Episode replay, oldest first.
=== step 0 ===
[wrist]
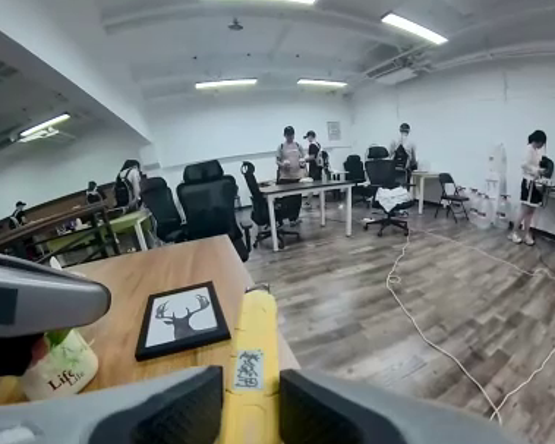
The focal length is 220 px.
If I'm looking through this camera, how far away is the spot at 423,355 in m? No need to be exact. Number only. 1.0
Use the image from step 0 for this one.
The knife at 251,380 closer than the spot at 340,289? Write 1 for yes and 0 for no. 1
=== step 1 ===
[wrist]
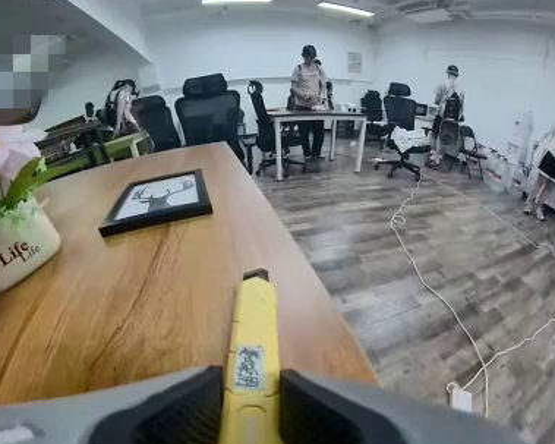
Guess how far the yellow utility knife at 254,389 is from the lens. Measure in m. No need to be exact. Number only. 0.1
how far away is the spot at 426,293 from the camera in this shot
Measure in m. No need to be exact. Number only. 1.2
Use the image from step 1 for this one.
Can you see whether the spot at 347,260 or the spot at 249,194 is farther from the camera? spot at 347,260
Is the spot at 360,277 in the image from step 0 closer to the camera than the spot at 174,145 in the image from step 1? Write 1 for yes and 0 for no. 1
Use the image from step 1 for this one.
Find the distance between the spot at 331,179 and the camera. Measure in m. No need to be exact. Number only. 2.8
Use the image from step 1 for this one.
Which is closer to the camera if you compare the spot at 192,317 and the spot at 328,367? spot at 328,367
